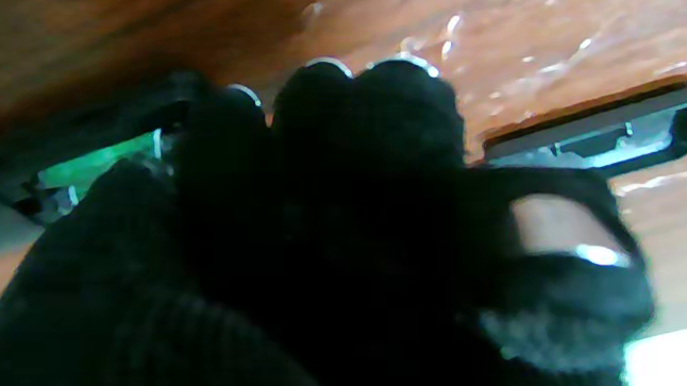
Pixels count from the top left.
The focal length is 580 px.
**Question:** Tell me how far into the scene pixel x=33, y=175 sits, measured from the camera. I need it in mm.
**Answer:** 142 mm

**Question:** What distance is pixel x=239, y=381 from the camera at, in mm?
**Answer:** 72 mm

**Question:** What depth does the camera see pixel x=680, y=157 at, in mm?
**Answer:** 213 mm

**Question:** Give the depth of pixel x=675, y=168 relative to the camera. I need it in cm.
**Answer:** 23.2 cm

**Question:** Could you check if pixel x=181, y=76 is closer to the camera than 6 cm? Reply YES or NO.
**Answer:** NO

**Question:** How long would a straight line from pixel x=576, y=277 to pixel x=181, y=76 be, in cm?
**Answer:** 8.7 cm

